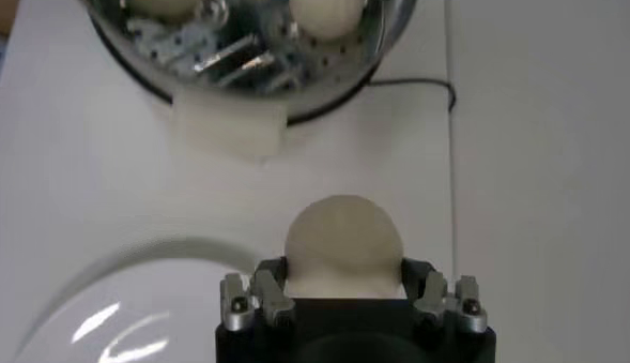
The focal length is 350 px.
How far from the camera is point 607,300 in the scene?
53.3cm

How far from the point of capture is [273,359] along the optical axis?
0.418 feet

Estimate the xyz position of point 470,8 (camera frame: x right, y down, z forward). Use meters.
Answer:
(0.264, -0.295, 0.583)

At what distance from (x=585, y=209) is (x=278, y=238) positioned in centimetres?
50.7

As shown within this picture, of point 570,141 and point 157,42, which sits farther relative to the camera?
point 570,141

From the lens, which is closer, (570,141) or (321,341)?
(321,341)

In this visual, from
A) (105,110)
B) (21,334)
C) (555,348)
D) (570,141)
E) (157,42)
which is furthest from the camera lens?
(570,141)

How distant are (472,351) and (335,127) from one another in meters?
0.383

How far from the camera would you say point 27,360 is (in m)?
0.352

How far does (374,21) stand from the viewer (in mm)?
352

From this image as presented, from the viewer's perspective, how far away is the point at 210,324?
0.405 m

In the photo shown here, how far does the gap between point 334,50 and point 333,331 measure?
287 mm

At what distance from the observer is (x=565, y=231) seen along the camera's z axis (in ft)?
1.774

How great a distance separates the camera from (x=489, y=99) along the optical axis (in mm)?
557

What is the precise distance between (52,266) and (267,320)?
36.0 cm

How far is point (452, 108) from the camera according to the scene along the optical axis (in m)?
0.537

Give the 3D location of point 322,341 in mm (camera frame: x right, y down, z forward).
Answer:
(3, 62, 136)

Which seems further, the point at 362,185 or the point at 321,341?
the point at 362,185

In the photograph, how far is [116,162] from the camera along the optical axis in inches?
16.60

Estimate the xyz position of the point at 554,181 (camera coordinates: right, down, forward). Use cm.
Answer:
(39.2, 0.0, 55.5)

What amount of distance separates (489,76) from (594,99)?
224mm

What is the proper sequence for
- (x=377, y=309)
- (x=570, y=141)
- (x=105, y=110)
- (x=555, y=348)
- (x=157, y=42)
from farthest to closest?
1. (x=570, y=141)
2. (x=555, y=348)
3. (x=105, y=110)
4. (x=157, y=42)
5. (x=377, y=309)

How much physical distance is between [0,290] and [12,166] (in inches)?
5.23
